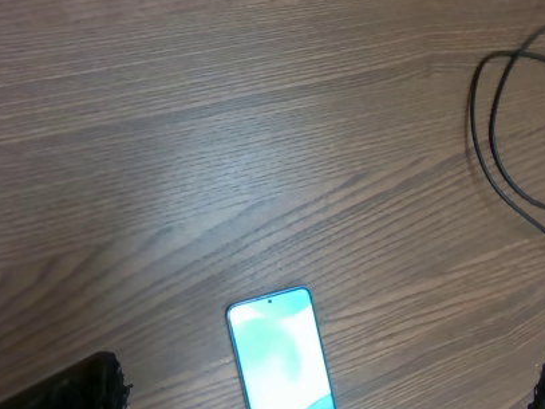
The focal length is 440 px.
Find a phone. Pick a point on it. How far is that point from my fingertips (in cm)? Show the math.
Where the fingertips would meet: pixel (334, 377), depth ≈ 9.5 cm
Phone: pixel (271, 321), depth ≈ 37.7 cm
Forward = object depth - fingertip depth = 37.7 - 9.5 = 28.2 cm
Right of the fingertips ≈ -5.8 cm
Down from the fingertips ≈ 5.1 cm
Straight-line distance = √(forward² + right² + down²) = √(28.2² + (-5.8)² + 5.1²) = 29.2 cm
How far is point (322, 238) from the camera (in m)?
0.41
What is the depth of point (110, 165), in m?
0.34
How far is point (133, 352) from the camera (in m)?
0.34
